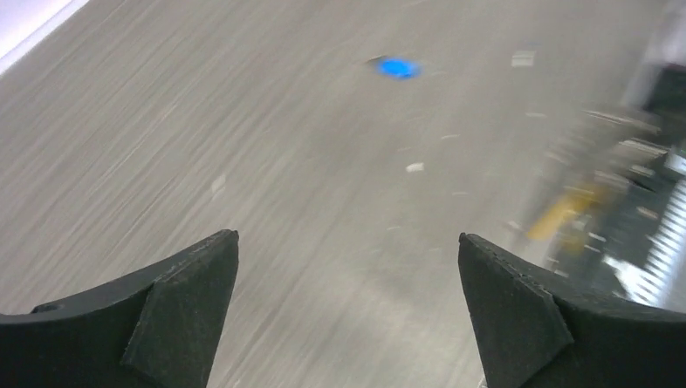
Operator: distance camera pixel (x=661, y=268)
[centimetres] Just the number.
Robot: 43.3
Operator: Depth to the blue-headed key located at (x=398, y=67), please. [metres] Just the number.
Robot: 0.513
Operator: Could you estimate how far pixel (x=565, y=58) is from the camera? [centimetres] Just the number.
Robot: 52.2
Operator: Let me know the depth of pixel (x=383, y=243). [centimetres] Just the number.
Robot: 44.1
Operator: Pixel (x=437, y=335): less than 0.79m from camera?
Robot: yep
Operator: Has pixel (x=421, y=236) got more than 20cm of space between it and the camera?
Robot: yep
